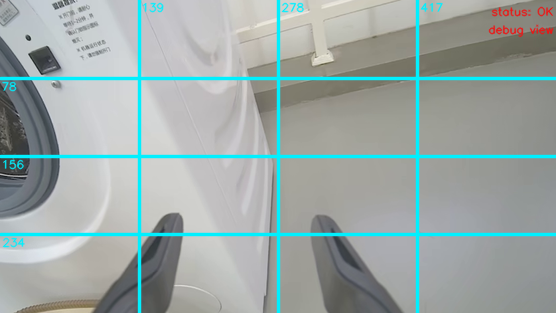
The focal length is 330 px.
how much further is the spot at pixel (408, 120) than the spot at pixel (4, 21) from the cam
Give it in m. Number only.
0.558

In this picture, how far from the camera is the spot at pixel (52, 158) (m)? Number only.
0.326

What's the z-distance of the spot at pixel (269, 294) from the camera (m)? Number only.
0.517

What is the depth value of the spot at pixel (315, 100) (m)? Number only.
0.974

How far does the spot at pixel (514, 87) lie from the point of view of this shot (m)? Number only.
0.800

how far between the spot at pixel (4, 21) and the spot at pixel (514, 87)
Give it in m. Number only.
0.944

